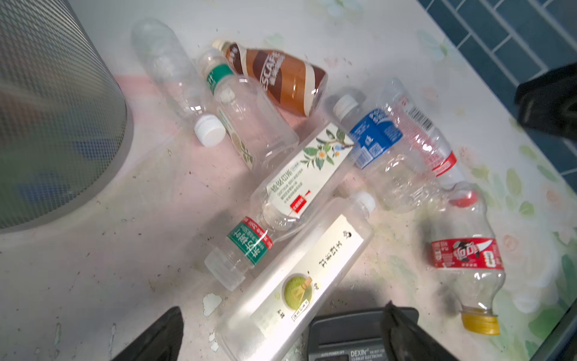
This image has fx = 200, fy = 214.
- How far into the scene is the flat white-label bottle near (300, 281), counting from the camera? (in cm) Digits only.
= 18.0
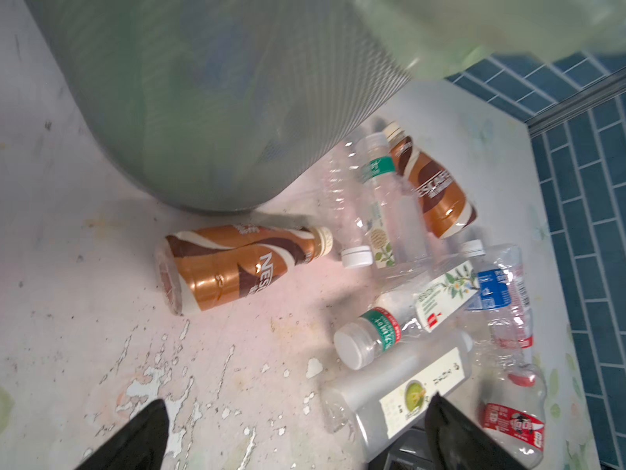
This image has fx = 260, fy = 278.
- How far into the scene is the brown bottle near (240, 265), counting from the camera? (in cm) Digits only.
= 19.9
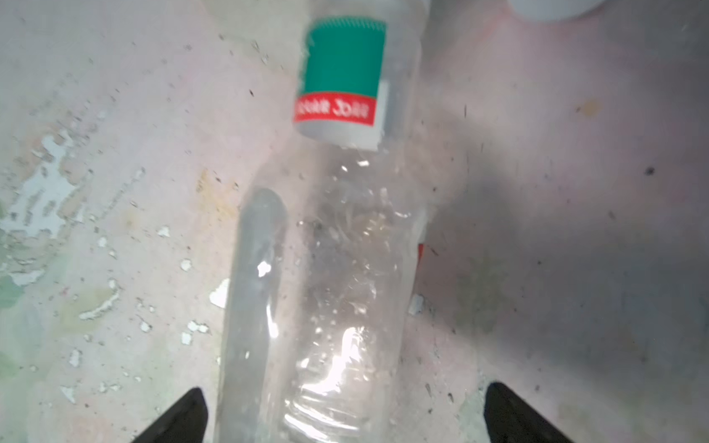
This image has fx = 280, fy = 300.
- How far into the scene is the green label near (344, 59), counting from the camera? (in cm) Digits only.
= 8.6
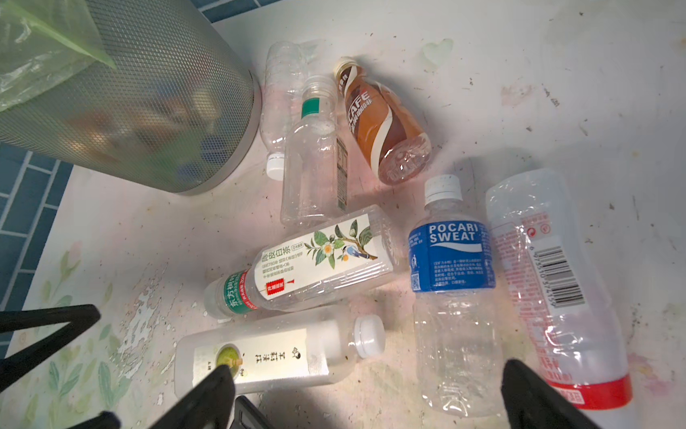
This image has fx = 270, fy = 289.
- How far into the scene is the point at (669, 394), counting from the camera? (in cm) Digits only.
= 16.4
